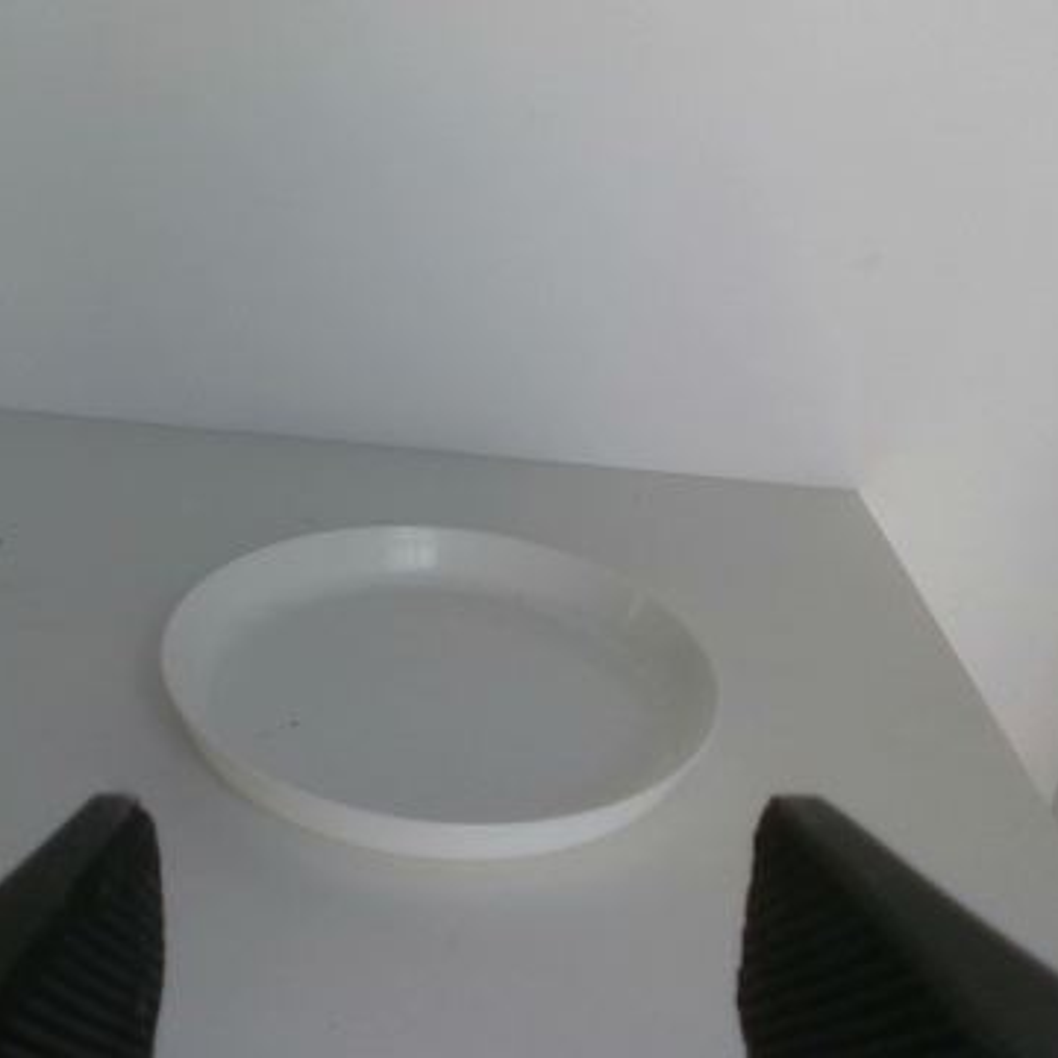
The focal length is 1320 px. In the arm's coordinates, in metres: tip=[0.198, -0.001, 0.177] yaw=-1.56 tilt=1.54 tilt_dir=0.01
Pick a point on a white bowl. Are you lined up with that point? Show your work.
White bowl: at (439, 683)
Spot straight below the gripper: below the image
Offset right in the image ≈ 0.015 m
Offset up in the image ≈ 0.312 m
Image right, in the arm's axes = (cos(yaw), sin(yaw)) = (cos(-1.56), sin(-1.56)) = (0.011, -1.000)
Image up, in the arm's axes = (-sin(yaw), cos(yaw)) = (1.000, 0.011)
Move = offset right * image right + offset up * image up = 0.015 * (0.011, -1.000) + 0.312 * (1.000, 0.011) = (0.312, -0.012) m
Target = tip + move = (0.198, -0.001) + (0.312, -0.012) = (0.510, -0.013) m
Distance to move = sqrt(0.312^2 + (-0.012)^2) = 0.312 m
Lined up (within 0.02 m)? 0.312 >= 0.02, so no
